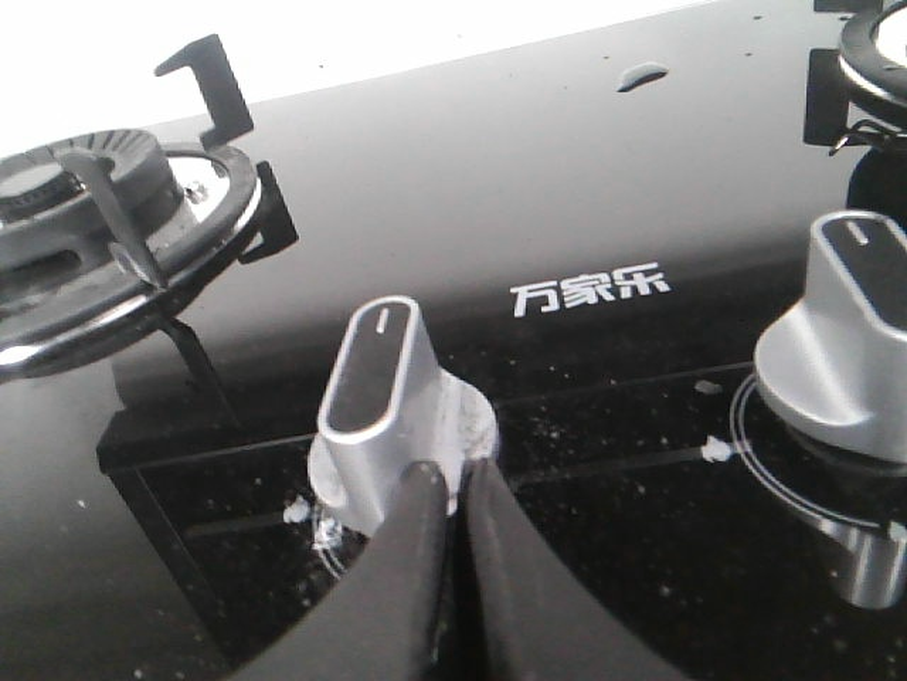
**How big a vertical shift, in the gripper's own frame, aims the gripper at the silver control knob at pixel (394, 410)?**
0.9 cm up

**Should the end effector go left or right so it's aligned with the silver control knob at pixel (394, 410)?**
left

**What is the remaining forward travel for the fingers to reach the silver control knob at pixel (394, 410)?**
1.9 cm

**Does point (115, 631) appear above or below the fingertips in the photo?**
below

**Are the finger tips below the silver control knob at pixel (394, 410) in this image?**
yes

